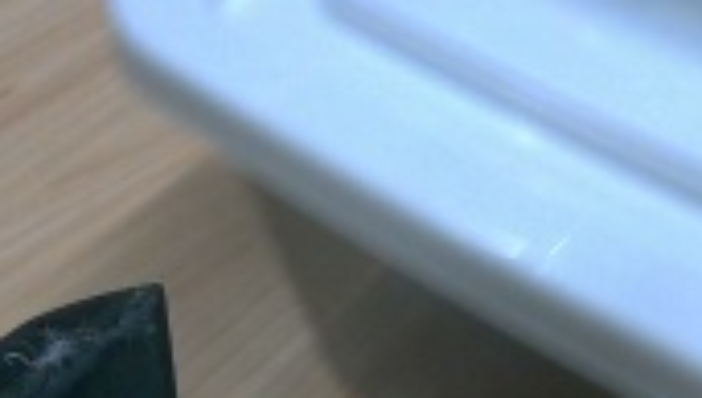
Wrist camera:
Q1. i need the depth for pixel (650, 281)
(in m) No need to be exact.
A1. 0.15

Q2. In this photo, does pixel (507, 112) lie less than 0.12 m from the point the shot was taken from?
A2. No

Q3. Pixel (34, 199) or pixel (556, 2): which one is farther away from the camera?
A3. pixel (34, 199)

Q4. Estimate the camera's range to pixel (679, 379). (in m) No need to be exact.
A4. 0.14

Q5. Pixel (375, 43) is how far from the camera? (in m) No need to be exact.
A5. 0.20

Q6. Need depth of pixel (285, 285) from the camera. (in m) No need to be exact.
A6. 0.31

